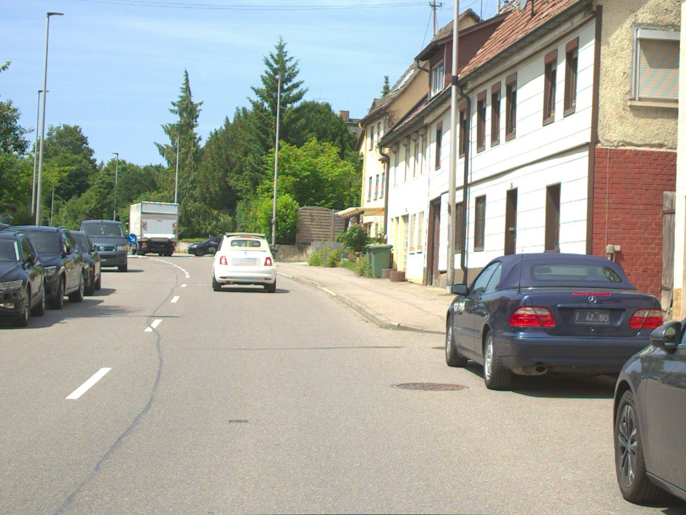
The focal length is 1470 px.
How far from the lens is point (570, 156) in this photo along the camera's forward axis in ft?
87.0

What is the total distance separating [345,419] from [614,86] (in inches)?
544

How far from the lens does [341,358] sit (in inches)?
712

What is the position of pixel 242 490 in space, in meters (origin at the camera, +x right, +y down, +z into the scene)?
(-0.60, 1.39, 8.84)

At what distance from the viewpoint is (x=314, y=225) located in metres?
77.1

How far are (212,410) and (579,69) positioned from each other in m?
15.5

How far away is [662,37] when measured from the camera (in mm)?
24518

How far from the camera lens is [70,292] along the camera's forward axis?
27.7 metres

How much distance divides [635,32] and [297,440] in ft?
50.6

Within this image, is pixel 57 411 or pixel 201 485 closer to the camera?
pixel 201 485

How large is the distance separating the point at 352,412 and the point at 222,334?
9.44 meters

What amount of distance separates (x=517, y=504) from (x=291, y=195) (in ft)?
231

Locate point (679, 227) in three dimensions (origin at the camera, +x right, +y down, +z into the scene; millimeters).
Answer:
(5602, -489, 24386)

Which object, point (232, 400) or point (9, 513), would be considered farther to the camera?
point (232, 400)

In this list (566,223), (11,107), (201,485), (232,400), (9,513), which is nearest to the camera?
(9,513)

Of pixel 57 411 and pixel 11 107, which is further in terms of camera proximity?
pixel 11 107

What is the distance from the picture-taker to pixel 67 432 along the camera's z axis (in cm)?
1123

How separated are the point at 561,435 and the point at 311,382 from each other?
14.2 feet

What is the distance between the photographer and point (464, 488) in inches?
352

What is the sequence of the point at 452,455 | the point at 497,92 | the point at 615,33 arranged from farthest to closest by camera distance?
the point at 497,92, the point at 615,33, the point at 452,455

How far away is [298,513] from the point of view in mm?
8051

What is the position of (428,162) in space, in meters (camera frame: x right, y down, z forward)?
(2.60, -2.86, 44.54)

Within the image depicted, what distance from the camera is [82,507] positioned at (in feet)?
26.6
